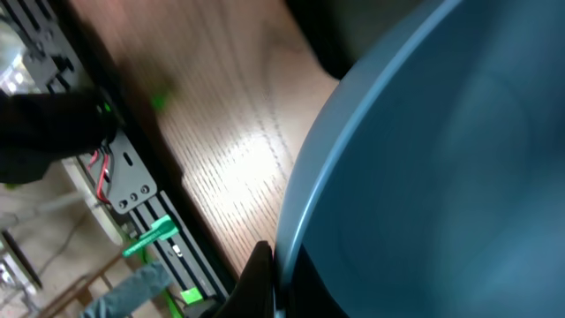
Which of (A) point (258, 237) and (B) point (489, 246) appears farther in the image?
(A) point (258, 237)

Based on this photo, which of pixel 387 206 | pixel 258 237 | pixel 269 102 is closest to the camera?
pixel 387 206

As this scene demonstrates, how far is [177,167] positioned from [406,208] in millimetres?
239

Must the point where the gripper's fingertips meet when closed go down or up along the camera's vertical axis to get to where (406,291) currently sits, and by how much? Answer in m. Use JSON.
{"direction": "down", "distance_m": 0.034}

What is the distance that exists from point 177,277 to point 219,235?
72mm

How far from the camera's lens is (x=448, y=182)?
5.51 inches

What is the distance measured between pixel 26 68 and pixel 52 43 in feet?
0.126

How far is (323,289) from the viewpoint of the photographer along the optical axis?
63mm

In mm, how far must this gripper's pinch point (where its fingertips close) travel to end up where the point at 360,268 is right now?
60

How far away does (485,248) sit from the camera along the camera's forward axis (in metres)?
0.150

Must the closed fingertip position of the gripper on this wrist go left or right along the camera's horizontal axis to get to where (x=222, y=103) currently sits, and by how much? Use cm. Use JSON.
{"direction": "left", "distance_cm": 5.4}

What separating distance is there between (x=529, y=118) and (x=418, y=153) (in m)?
0.057

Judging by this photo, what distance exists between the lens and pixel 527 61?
0.119 m

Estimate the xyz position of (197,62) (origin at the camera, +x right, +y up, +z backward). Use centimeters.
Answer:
(-7.8, 9.0, -27.0)

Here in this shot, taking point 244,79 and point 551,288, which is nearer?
point 551,288

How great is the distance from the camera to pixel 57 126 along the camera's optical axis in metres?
0.245

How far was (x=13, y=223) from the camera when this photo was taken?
1533 mm

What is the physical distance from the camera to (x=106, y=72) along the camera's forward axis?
0.992ft

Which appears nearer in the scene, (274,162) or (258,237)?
(274,162)

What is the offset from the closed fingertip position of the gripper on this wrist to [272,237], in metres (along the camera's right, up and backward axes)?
(-0.007, -0.045, -0.194)

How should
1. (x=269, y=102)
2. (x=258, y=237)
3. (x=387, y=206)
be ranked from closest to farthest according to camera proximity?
(x=387, y=206) < (x=269, y=102) < (x=258, y=237)

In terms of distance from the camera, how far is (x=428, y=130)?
0.124 metres

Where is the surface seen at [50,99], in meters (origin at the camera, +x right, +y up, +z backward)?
(-0.203, 0.051, -0.251)

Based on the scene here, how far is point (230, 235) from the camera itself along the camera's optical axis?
0.999 ft

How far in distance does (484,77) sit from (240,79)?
0.625ft

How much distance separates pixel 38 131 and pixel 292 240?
0.864 ft

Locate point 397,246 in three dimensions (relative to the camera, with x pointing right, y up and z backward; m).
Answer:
(0.059, -0.044, -0.142)
